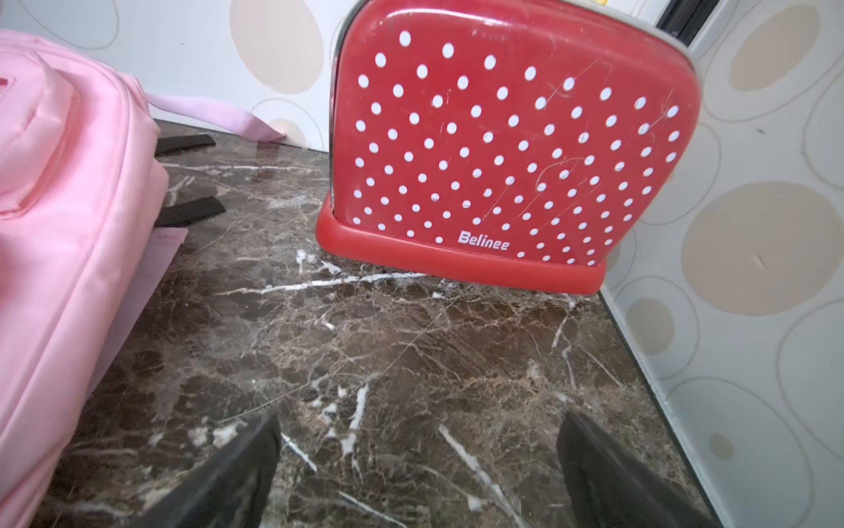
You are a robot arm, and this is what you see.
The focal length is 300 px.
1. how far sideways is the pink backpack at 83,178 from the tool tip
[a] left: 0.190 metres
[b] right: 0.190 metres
a
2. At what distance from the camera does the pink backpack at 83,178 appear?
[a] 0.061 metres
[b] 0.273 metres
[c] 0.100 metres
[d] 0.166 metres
d
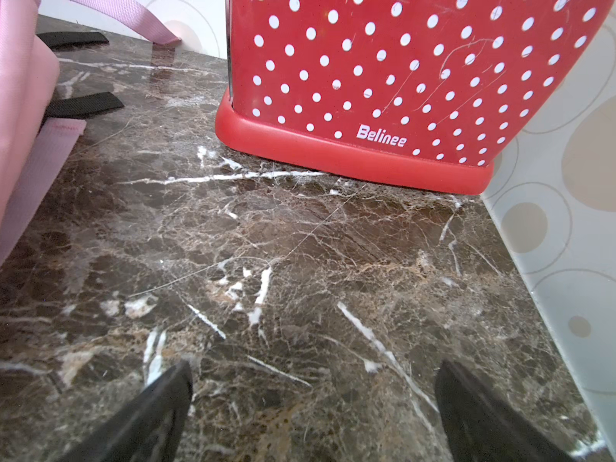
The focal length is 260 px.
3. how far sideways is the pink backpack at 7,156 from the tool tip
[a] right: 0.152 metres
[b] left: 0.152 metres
b
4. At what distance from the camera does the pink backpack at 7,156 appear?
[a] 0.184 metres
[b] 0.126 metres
b
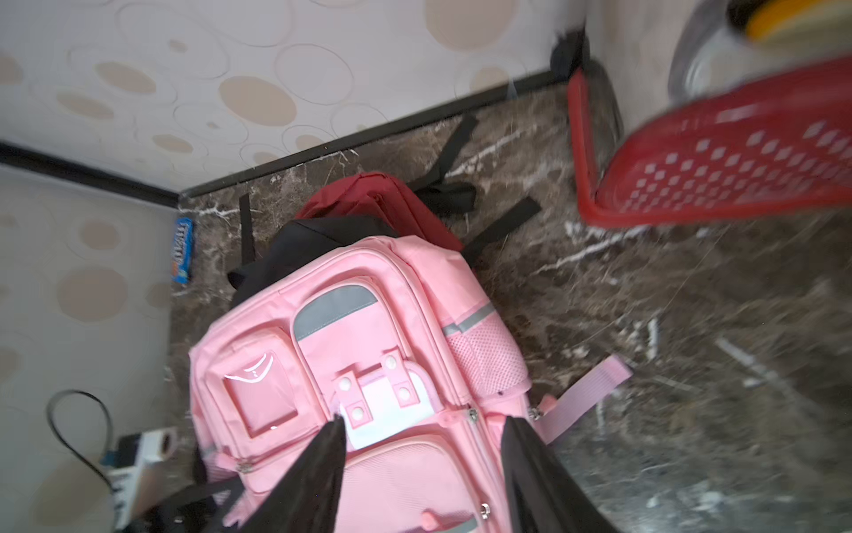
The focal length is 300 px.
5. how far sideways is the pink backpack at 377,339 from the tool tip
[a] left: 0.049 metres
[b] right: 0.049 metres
a
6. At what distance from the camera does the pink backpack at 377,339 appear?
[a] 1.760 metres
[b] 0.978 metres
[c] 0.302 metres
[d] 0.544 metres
c
